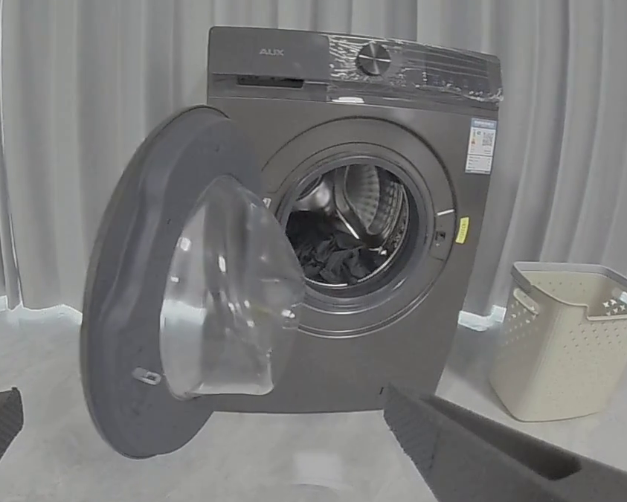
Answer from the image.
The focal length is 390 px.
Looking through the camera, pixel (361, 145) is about 726 mm away.
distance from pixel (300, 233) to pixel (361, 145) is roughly 328 mm
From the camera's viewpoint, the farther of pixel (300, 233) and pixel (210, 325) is pixel (300, 233).
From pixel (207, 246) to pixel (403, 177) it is 492 mm.
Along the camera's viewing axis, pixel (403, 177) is 770 mm out.
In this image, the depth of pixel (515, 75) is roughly 1199 mm.
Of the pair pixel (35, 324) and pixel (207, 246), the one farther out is pixel (35, 324).
